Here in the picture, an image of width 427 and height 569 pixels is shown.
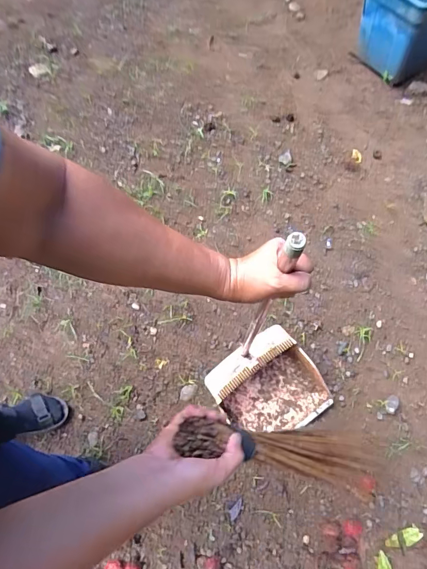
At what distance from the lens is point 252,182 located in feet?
4.676

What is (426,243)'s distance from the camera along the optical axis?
1.287m

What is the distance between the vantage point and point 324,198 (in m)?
1.371

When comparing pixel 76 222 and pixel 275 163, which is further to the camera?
pixel 275 163

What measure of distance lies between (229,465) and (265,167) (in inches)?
46.24

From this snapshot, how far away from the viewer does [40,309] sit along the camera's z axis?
133.2 cm

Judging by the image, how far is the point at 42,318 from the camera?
1320mm

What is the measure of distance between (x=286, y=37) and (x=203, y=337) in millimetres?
1326

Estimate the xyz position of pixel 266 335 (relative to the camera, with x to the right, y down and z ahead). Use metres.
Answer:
(0.131, 0.126, 1.012)

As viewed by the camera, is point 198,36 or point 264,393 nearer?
point 264,393

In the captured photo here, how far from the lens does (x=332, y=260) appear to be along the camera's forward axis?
128.7 centimetres

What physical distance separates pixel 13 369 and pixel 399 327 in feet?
3.766

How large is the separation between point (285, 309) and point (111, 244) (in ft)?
3.000

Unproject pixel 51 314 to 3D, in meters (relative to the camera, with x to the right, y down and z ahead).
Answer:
(-0.505, 0.097, 1.326)

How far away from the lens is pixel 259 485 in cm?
103.6

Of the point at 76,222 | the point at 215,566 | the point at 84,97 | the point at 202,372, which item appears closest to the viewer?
the point at 76,222

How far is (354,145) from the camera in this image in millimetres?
1469

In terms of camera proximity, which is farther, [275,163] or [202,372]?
[275,163]

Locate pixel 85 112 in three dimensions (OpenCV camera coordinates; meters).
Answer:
(-0.499, -0.673, 1.717)

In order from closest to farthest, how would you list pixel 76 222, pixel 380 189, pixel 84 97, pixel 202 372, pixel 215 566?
1. pixel 76 222
2. pixel 215 566
3. pixel 202 372
4. pixel 380 189
5. pixel 84 97

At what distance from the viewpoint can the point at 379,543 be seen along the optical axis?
3.119 ft

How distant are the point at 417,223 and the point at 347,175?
0.279 metres

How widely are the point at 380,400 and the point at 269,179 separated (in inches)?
31.25
